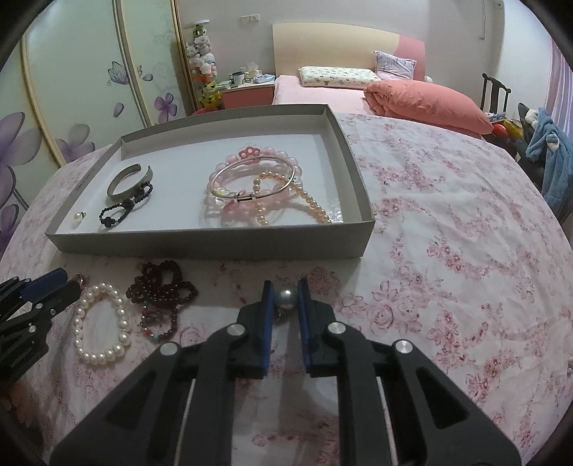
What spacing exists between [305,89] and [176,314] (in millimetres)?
1621

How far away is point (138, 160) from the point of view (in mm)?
255

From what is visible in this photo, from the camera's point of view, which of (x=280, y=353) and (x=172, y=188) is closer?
(x=280, y=353)

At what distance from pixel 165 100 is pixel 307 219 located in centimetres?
191.1

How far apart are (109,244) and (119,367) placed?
0.310 ft

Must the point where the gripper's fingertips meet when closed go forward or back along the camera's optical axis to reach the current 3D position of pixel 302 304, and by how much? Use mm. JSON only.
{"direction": "back", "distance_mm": 35}

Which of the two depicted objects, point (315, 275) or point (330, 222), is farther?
point (330, 222)

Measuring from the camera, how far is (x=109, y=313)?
0.12 metres

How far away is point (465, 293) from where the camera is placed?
4.45 inches

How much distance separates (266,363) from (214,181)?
15.5 cm

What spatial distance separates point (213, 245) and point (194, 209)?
0.07 metres

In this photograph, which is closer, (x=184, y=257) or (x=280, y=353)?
(x=280, y=353)

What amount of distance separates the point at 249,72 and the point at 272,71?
23.1cm

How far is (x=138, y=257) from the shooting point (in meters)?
0.15

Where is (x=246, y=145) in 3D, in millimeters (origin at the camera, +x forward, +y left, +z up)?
(240, 46, 103)

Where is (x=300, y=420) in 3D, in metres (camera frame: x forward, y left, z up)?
(0.081, -0.007, -0.093)

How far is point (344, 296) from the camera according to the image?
0.12m

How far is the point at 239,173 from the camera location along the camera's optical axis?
20.3cm

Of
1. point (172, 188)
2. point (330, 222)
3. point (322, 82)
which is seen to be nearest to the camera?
point (330, 222)

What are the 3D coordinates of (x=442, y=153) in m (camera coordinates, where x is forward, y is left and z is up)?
(0.229, -0.213, 0.109)

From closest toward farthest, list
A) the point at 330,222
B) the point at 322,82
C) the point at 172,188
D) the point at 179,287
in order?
the point at 179,287 → the point at 330,222 → the point at 172,188 → the point at 322,82

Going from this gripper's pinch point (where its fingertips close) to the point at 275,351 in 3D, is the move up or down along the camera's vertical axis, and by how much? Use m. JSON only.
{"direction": "down", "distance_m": 0.026}

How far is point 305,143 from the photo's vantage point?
0.24 m

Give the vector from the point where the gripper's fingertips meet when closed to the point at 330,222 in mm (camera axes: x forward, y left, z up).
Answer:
(26, -31, 45)

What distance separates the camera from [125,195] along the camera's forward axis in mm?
193

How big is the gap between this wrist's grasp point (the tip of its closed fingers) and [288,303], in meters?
0.01

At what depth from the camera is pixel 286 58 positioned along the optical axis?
4.945 ft
